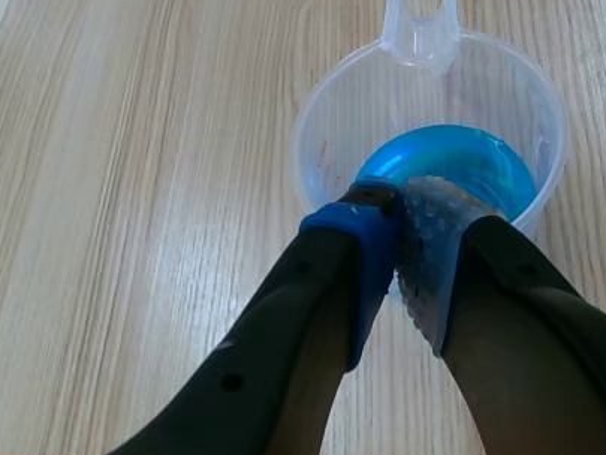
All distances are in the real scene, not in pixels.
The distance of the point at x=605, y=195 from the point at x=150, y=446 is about 0.247 m.
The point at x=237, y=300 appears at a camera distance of 0.291 m.
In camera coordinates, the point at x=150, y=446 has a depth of 0.062 m.
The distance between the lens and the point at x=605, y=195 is 0.254 m.
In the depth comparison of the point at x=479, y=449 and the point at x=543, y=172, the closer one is the point at x=543, y=172.
